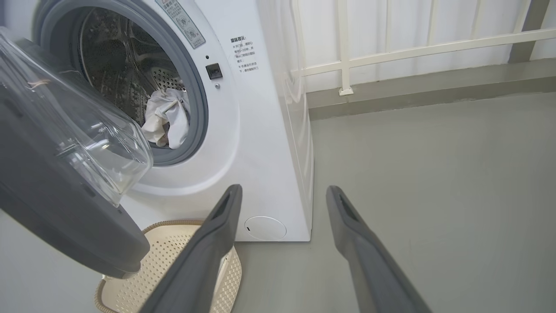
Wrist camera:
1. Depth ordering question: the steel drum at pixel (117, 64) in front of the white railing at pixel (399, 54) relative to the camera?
yes
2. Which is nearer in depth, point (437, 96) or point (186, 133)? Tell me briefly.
Should be point (186, 133).
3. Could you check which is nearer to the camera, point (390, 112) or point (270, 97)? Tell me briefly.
Point (270, 97), it seems.
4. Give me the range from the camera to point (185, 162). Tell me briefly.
Estimated at 0.447 m.
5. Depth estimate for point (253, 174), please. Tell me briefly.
Roughly 0.411 m.
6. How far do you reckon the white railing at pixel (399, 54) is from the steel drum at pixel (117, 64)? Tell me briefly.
Just about 1.107 m.
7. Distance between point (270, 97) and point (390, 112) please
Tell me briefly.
0.887 m or so.
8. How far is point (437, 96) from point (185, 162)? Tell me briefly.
Somewhere around 1.085 m.
